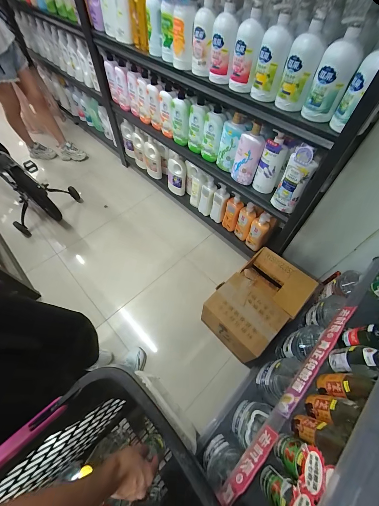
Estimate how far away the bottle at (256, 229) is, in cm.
113.7
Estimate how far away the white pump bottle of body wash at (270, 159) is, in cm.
86.8
